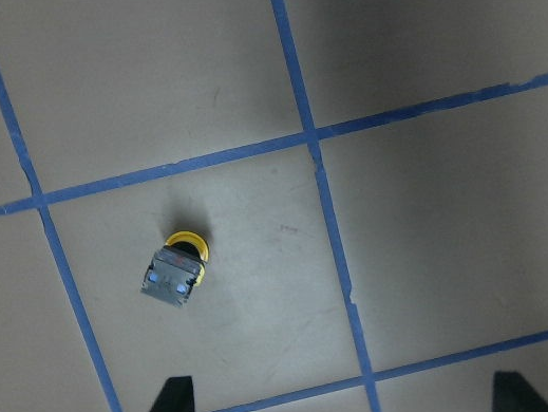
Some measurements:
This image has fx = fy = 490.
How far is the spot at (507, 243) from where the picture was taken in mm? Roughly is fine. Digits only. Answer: 439
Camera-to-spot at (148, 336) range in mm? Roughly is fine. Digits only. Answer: 463
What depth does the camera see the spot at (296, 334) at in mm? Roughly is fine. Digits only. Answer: 461
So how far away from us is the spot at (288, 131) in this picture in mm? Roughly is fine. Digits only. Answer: 419
